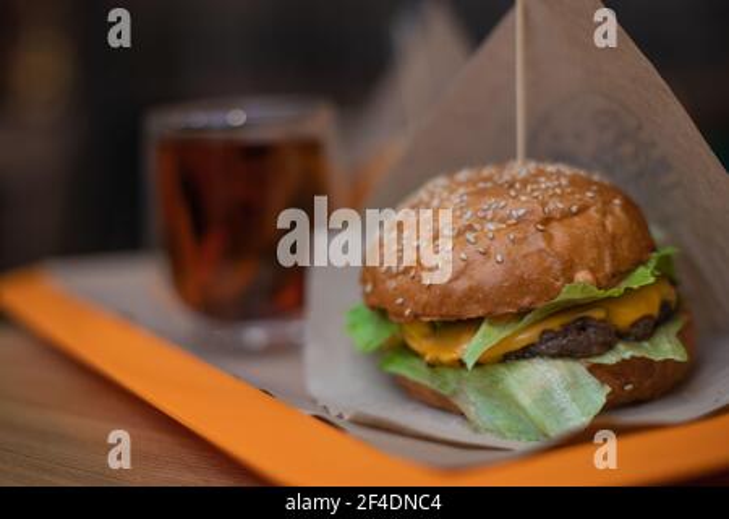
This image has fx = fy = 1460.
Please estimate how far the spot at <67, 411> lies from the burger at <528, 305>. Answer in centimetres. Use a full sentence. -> The real-world distance between the spot at <67, 411> and the burger at <528, 305> is approximately 18.2 centimetres.
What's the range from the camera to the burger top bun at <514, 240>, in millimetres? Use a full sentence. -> The burger top bun at <514, 240> sits 514 millimetres from the camera.
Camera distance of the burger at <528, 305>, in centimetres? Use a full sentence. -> From where the picture was taken, the burger at <528, 305> is about 50.6 centimetres away.
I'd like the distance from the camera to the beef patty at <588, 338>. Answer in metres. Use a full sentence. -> Looking through the camera, the beef patty at <588, 338> is about 0.507 metres away.
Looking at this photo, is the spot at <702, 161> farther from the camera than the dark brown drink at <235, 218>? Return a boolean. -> false
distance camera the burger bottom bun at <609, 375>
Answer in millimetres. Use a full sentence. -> The burger bottom bun at <609, 375> sits 504 millimetres from the camera.
